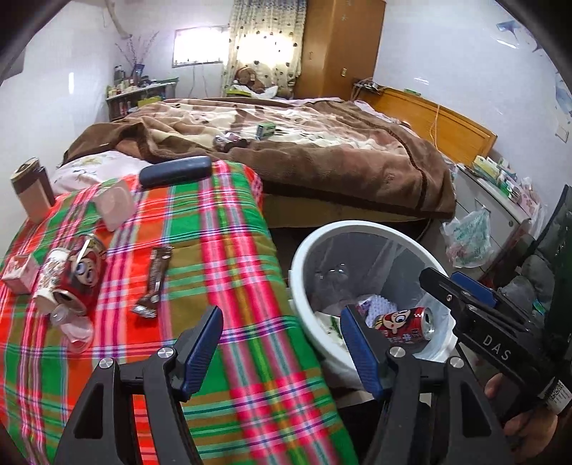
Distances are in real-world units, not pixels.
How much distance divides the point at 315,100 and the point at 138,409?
2.126 metres

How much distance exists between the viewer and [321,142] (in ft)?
2.638

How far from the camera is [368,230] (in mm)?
324

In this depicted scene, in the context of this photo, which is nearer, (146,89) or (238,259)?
(238,259)

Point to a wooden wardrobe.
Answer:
[339, 47]

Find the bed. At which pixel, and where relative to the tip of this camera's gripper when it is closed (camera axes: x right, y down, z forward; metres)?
(321, 157), offset (0.118, -0.321, 0.498)

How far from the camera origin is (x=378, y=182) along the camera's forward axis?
691 mm

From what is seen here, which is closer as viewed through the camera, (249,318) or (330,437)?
(330,437)

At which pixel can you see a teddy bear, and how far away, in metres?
[250,76], 1.821 metres

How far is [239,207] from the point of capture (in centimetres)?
31.4

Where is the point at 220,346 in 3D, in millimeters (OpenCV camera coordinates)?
(-55, 84, 174)

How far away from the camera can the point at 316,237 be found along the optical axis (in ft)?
0.939

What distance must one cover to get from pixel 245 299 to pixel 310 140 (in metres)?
0.790

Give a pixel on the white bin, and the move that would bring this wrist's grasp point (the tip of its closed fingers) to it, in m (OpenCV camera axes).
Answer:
(361, 229), offset (0.120, -0.068, 0.192)

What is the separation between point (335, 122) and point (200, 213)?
1.194m

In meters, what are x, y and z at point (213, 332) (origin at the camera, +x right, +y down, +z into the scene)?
(-0.035, 0.040, 0.100)

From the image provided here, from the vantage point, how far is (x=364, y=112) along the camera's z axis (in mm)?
1302

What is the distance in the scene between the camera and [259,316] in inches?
7.89

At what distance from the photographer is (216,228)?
0.909 feet

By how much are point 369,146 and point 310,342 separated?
933mm

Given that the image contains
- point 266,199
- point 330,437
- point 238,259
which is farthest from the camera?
point 266,199
